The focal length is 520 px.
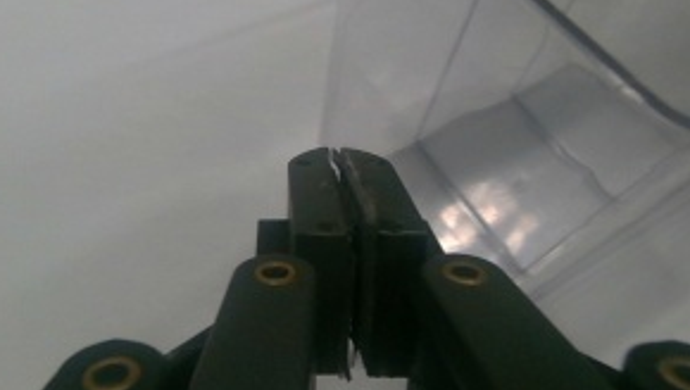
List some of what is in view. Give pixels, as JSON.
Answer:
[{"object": "box", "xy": [550, 79]}]

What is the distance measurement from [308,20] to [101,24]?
0.078 metres

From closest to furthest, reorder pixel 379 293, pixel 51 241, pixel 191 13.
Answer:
pixel 379 293 < pixel 51 241 < pixel 191 13

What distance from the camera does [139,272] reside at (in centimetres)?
13.9

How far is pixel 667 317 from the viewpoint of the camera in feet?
0.515

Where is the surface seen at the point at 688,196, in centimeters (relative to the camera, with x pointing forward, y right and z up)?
(18.0, 11.0, 0.0)

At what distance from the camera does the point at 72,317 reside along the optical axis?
130 millimetres

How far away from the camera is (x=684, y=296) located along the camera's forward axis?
0.529 ft

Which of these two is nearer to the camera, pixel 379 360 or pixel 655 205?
pixel 379 360

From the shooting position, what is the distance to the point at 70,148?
0.155 meters

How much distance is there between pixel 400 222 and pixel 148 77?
0.126 metres

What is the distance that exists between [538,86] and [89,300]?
17.0 cm

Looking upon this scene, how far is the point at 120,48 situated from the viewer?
0.580ft

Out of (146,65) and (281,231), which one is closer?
(281,231)

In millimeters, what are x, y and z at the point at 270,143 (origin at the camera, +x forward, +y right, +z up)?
(166, -25, 17)

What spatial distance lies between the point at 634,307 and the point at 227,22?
162 millimetres

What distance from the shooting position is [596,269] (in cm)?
16.1

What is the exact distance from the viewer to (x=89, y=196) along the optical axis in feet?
0.486
